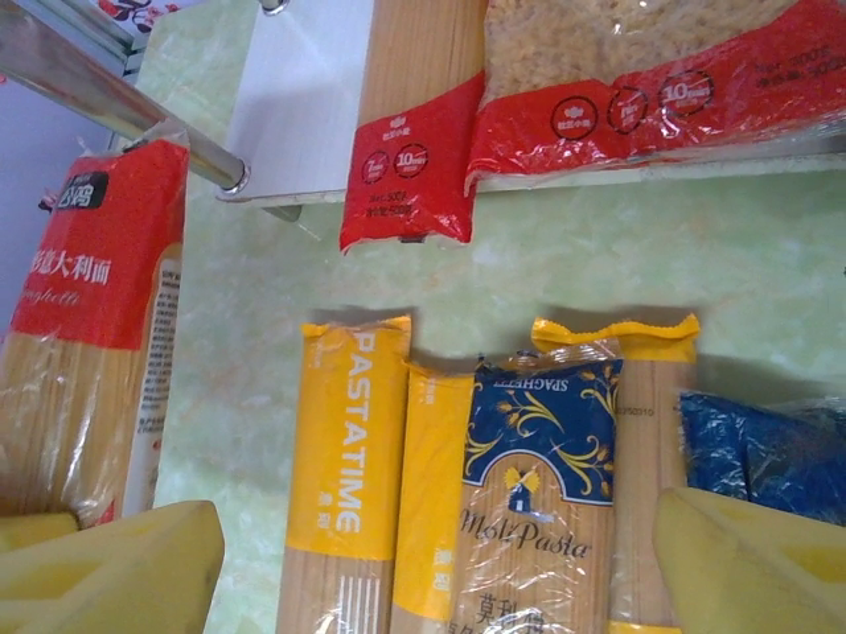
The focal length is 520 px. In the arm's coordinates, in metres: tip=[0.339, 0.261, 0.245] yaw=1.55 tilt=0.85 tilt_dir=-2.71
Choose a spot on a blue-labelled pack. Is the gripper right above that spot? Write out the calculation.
Blue-labelled pack: pixel (542, 517)
Where the gripper would land: (602, 492)
Error right in the image ≈ -0.029 m
Error up in the image ≈ -0.012 m
Image right, in the arm's axes = (cos(yaw), sin(yaw)) = (cos(1.55), sin(1.55)) = (0.021, 1.000)
Image up, in the arm's axes = (-sin(yaw), cos(yaw)) = (-1.000, 0.021)
Move = error right × image right + error up × image up = -0.029 × (0.021, 1.000) + (-0.012) × (-1.000, 0.021) = (0.011, -0.029) m
New position = tip + move = (0.339, 0.261) + (0.011, -0.029) = (0.350, 0.232) m
Length of the move = √(0.011² + (-0.029)²) = 0.031 m
Lined up (within 0.02 m)? 0.031 ≥ 0.02, so no
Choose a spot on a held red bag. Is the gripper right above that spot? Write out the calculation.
Held red bag: pixel (93, 332)
Where the gripper would land: (602, 492)
Error right in the image ≈ -0.204 m
Error up in the image ≈ 0.077 m
Image right, in the arm's axes = (cos(yaw), sin(yaw)) = (cos(1.55), sin(1.55)) = (0.021, 1.000)
Image up, in the arm's axes = (-sin(yaw), cos(yaw)) = (-1.000, 0.021)
Move = error right × image right + error up × image up = -0.204 × (0.021, 1.000) + 0.077 × (-1.000, 0.021) = (-0.081, -0.202) m
New position = tip + move = (0.339, 0.261) + (-0.081, -0.202) = (0.258, 0.059) m
Length of the move = √((-0.081)² + (-0.202)²) = 0.218 m
Lined up (within 0.02 m)? 0.218 ≥ 0.02, so no
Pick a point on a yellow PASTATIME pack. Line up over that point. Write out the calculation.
Yellow PASTATIME pack: pixel (346, 462)
Where the gripper would land: (602, 492)
Error right in the image ≈ -0.160 m
Error up in the image ≈ 0.020 m
Image right, in the arm's axes = (cos(yaw), sin(yaw)) = (cos(1.55), sin(1.55)) = (0.021, 1.000)
Image up, in the arm's axes = (-sin(yaw), cos(yaw)) = (-1.000, 0.021)
Move = error right × image right + error up × image up = -0.160 × (0.021, 1.000) + 0.020 × (-1.000, 0.021) = (-0.023, -0.160) m
New position = tip + move = (0.339, 0.261) + (-0.023, -0.160) = (0.316, 0.101) m
Length of the move = √((-0.023)² + (-0.160)²) = 0.162 m
Lined up before moving (within 0.02 m)? 0.162 ≥ 0.02, so no
